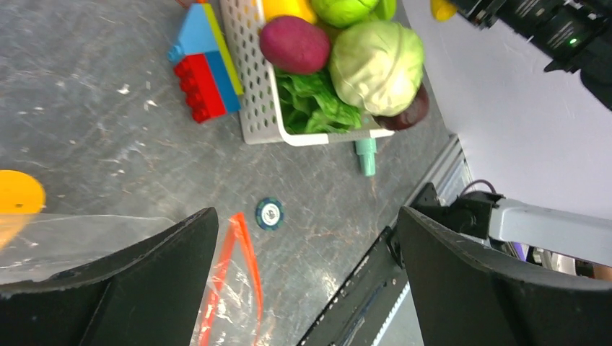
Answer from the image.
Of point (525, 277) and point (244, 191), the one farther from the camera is point (244, 191).
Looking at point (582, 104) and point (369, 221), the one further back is point (582, 104).
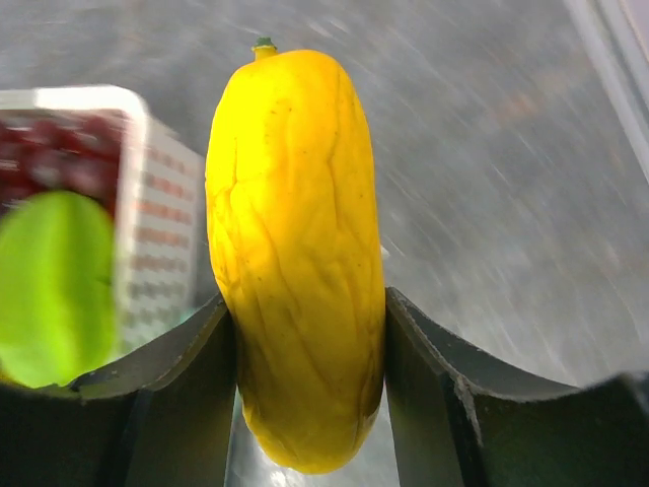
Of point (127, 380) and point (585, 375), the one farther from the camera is point (585, 375).
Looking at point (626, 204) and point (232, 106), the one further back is point (626, 204).
